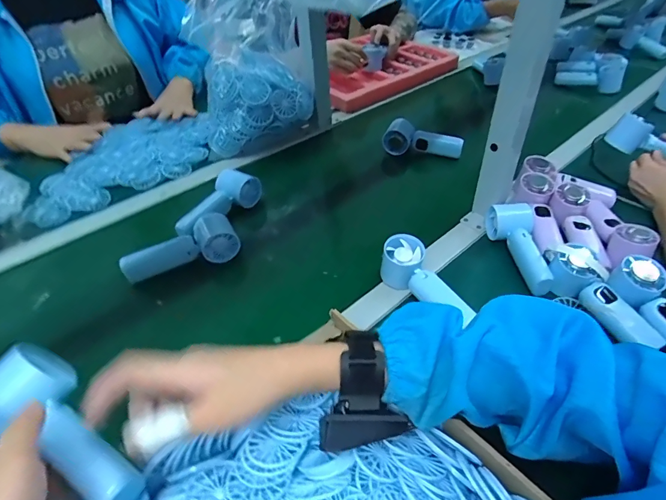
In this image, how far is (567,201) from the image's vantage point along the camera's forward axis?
57.5cm

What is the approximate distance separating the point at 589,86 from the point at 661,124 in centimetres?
20.5

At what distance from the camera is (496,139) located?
0.823 metres

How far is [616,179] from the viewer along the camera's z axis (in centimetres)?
71.9

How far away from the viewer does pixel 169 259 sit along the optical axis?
1.938 ft

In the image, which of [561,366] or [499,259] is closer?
[561,366]

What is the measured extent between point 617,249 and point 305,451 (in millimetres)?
471

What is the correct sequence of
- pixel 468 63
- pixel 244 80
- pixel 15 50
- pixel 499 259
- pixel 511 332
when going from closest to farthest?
pixel 511 332 → pixel 499 259 → pixel 244 80 → pixel 15 50 → pixel 468 63

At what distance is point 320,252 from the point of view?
1042 millimetres

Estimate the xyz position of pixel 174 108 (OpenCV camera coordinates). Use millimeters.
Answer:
(-364, -329, 963)

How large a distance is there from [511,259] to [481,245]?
59mm

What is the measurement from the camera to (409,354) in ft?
1.035

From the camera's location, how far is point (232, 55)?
72.0cm

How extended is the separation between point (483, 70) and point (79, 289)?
1082 millimetres

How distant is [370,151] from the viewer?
45.03 inches

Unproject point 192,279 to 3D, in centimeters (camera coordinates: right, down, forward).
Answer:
(-21.5, 4.5, 64.2)

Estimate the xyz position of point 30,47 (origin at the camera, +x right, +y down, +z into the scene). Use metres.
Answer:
(-0.575, -0.389, 0.819)

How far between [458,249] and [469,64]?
0.754 m

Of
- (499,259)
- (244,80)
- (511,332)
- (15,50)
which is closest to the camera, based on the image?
(511,332)

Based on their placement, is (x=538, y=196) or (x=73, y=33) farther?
(x=73, y=33)

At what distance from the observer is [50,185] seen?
775mm

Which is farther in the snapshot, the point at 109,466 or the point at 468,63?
the point at 468,63

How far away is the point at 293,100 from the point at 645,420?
712 mm
